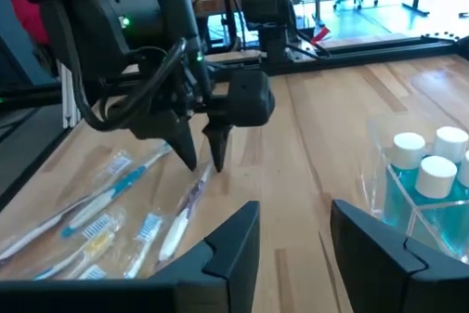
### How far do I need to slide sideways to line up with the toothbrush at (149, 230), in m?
left by 0.135

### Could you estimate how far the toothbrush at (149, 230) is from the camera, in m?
0.304

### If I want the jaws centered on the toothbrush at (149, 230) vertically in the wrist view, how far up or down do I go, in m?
down by 0.113

